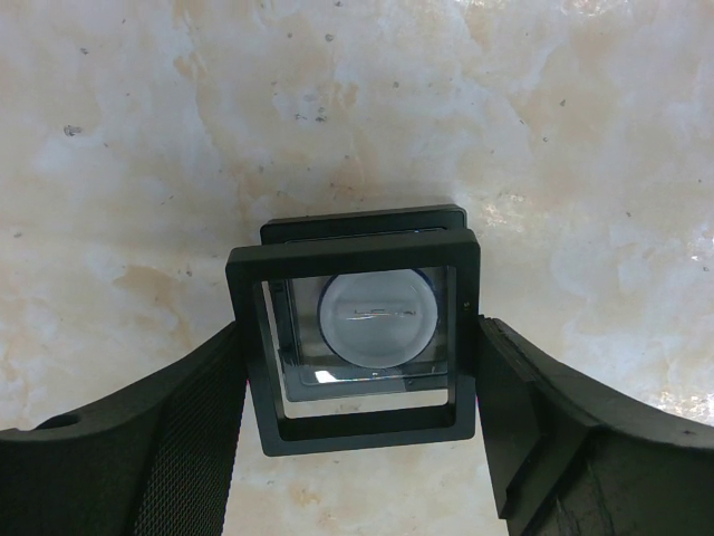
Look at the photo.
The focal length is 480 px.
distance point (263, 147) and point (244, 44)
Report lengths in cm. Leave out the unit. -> 3
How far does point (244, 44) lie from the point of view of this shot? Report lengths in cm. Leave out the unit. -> 15
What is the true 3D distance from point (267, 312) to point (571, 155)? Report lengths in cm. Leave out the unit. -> 12
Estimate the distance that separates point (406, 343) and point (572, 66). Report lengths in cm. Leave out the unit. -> 11
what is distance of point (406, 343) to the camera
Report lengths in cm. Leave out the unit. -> 14
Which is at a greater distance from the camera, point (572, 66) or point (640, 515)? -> point (572, 66)
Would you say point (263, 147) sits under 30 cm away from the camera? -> yes
